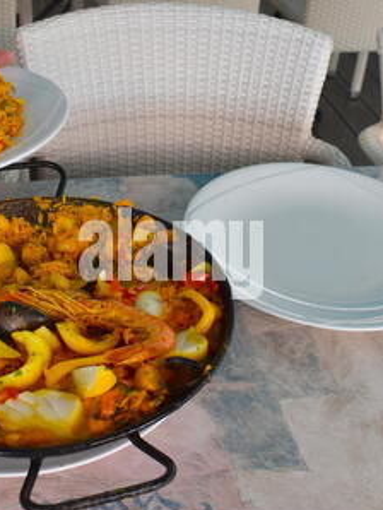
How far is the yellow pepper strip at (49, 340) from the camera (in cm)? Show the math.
Edge pixels: (38, 327), (60, 348)
Actual size ≈ 3.9 cm
Size in pixels = √((60 − 38)² + (348 − 327)²) = 30 px
Focal length ≈ 670 px
Depth = focal length × actual size ÷ size in pixels = 670 × 3.9 ÷ 30 = 87.1 cm
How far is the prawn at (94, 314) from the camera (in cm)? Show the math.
Edge pixels: (19, 289), (164, 355)
Actual size ≈ 21.2 cm
Size in pixels = √((164 − 19)² + (355 − 289)²) = 159 px
Depth = focal length × actual size ÷ size in pixels = 670 × 21.2 ÷ 159 = 89.3 cm
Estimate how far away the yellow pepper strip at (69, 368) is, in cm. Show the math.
Edge pixels: (44, 381), (104, 355)
Actual size ≈ 8.1 cm
Size in pixels = √((104 − 44)² + (381 − 355)²) = 65 px
Depth = focal length × actual size ÷ size in pixels = 670 × 8.1 ÷ 65 = 83.5 cm
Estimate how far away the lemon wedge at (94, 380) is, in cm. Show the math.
Edge pixels: (71, 379), (117, 379)
Actual size ≈ 5.4 cm
Size in pixels = 117 − 71 = 46 px
Depth = focal length × actual size ÷ size in pixels = 670 × 5.4 ÷ 46 = 78.7 cm
